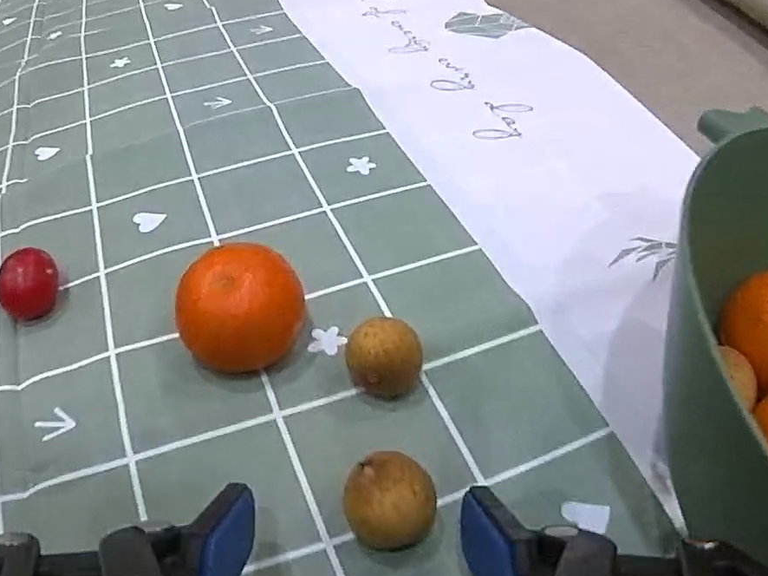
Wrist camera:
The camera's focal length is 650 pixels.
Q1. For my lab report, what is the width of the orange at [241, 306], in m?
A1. 0.041 m

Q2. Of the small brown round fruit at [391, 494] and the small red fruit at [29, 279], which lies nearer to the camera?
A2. The small brown round fruit

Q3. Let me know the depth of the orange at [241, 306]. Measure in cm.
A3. 19.4 cm

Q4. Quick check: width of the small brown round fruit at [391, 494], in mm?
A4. 25 mm

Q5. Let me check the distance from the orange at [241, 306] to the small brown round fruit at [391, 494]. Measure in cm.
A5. 7.3 cm

